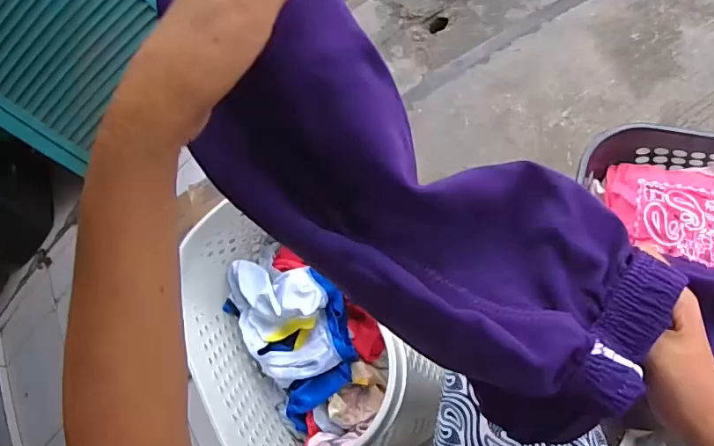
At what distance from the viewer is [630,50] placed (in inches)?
44.76

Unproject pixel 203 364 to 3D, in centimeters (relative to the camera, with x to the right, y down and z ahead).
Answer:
(-25.1, 21.4, 82.0)

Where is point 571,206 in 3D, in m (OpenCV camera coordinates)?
(0.112, -0.010, 0.272)

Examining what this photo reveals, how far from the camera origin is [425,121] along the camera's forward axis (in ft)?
4.16

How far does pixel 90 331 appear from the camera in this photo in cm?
22.2

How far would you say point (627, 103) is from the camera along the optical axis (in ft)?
3.58

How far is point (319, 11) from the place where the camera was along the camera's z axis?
0.26 metres

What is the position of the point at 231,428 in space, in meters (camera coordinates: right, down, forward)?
(-0.196, 0.294, 0.750)

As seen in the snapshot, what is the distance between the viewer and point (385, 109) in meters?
0.25

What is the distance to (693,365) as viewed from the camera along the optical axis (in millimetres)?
243

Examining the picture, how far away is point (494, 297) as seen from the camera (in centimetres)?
27.1

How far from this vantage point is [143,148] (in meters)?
0.21
